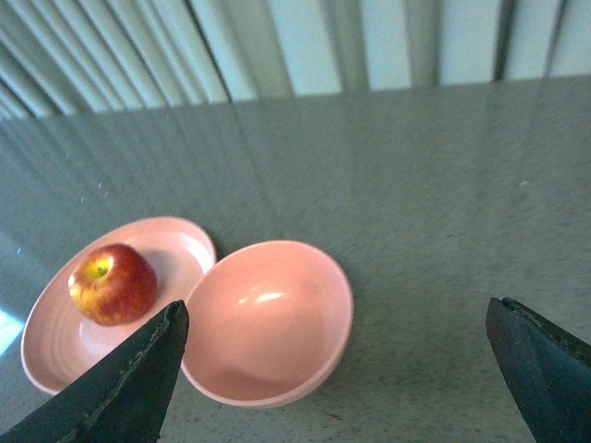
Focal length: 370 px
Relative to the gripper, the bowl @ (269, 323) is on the left.
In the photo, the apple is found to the left of the gripper.
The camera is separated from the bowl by 12.7 in.
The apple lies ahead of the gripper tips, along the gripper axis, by 7.2 in.
